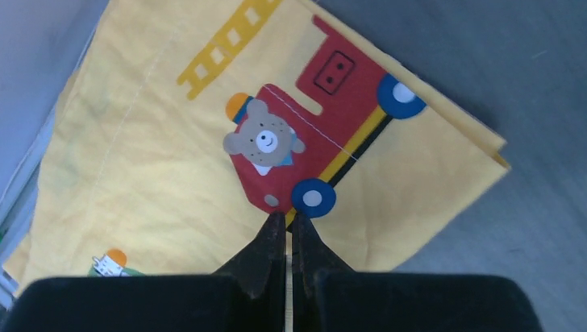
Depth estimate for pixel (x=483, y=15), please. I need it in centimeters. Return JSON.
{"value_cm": 11.4}

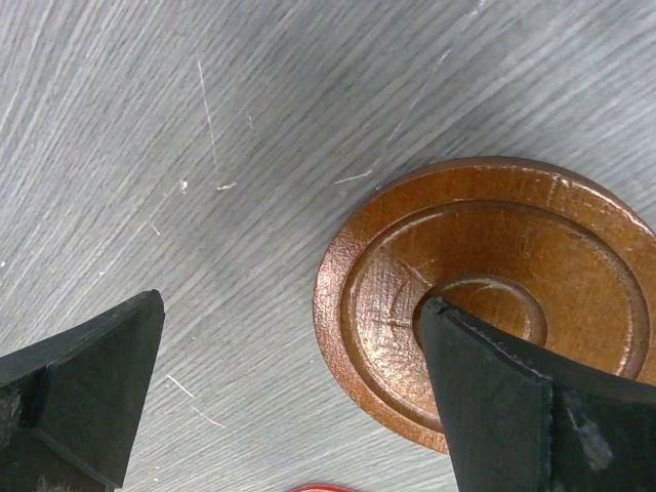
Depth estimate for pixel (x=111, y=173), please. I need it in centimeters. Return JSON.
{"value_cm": 17.2}

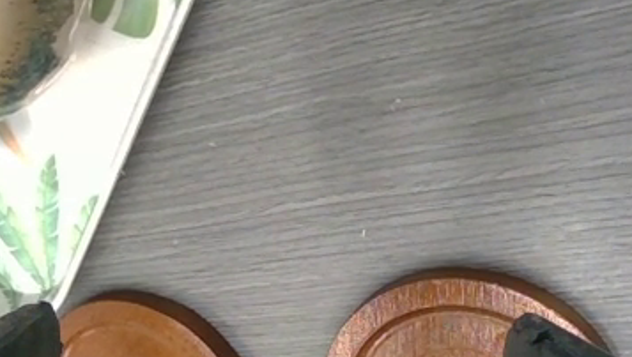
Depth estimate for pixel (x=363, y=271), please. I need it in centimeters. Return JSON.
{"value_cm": 28.0}

